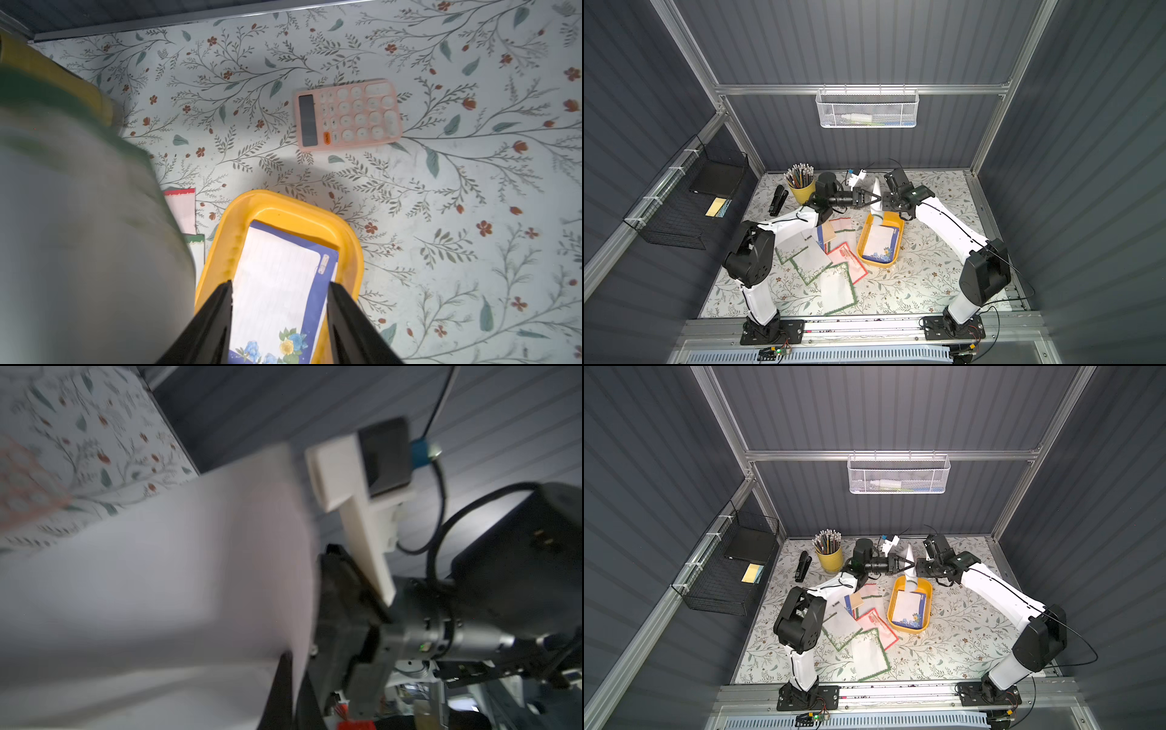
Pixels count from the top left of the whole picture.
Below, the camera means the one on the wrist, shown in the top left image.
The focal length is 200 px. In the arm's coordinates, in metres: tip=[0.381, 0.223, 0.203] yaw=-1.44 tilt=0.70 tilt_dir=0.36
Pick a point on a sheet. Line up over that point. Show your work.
Sheet: pixel (276, 279)
Going straight down, the gripper lands at: (309, 252)
Error right in the picture ≈ -0.044 m
Error up in the picture ≈ -0.033 m
Picture right, in the arm's axes = (cos(yaw), sin(yaw)) = (cos(-1.44), sin(-1.44)) = (0.130, -0.991)
Picture up, in the arm's axes = (-sin(yaw), cos(yaw)) = (0.991, 0.130)
Move = error right × picture right + error up × picture up = -0.044 × (0.130, -0.991) + (-0.033) × (0.991, 0.130) = (-0.038, 0.039) m
Target = tip + move = (0.381, 0.223) + (-0.038, 0.039) = (0.343, 0.262) m
Length of the move = √((-0.038)² + 0.039²) = 0.054 m
Lined up to begin with (within 0.02 m)? 0.054 ≥ 0.02, so no
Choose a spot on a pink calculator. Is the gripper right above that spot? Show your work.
Pink calculator: pixel (348, 115)
Going straight down, the gripper lands at: (309, 252)
Error right in the picture ≈ 0.057 m
Error up in the picture ≈ 0.173 m
Picture right, in the arm's axes = (cos(yaw), sin(yaw)) = (cos(-1.44), sin(-1.44)) = (0.130, -0.991)
Picture up, in the arm's axes = (-sin(yaw), cos(yaw)) = (0.991, 0.130)
Move = error right × picture right + error up × picture up = 0.057 × (0.130, -0.991) + 0.173 × (0.991, 0.130) = (0.179, -0.034) m
Target = tip + move = (0.381, 0.223) + (0.179, -0.034) = (0.560, 0.189) m
Length of the move = √(0.179² + (-0.034)²) = 0.182 m
Lined up (within 0.02 m)? 0.182 ≥ 0.02, so no
